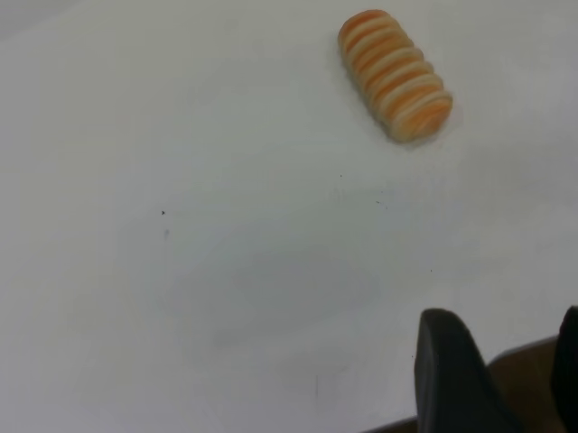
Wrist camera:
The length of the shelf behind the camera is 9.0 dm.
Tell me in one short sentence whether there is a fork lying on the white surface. No, there is no fork on the white surface.
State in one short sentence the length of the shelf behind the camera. The shelf behind the camera is 9.0 dm long.
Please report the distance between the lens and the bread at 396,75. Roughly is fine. I'd say 485 millimetres.
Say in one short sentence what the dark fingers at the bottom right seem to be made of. They seem to be made of black plastic or rubber.
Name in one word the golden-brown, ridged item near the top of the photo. Bread
